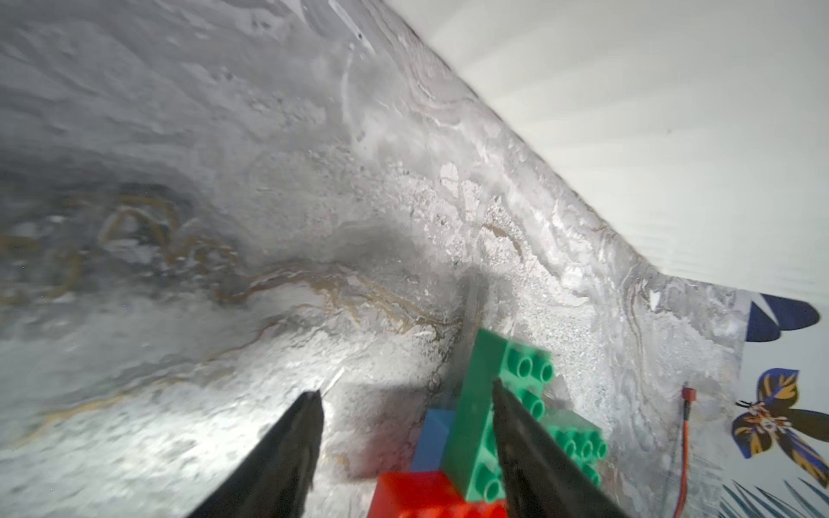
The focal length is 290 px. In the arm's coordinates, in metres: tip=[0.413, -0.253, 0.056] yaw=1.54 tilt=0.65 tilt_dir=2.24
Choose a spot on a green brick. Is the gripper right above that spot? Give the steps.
Green brick: pixel (507, 360)
Where the gripper would land: (360, 357)
Offset right in the picture ≈ 0.053 m
Offset up in the picture ≈ 0.002 m
Picture right, in the arm's axes = (cos(yaw), sin(yaw)) = (cos(1.54), sin(1.54)) = (0.031, 1.000)
Picture up, in the arm's axes = (-sin(yaw), cos(yaw)) = (-1.000, 0.031)
Move = offset right × picture right + offset up × picture up = 0.053 × (0.031, 1.000) + 0.002 × (-1.000, 0.031) = (0.000, 0.053) m
Goal = tip + move = (0.413, -0.253) + (0.000, 0.053) = (0.413, -0.200) m
Distance to move = √(0.000² + 0.053²) = 0.053 m
Lined up (within 0.02 m)? 0.053 ≥ 0.02, so no
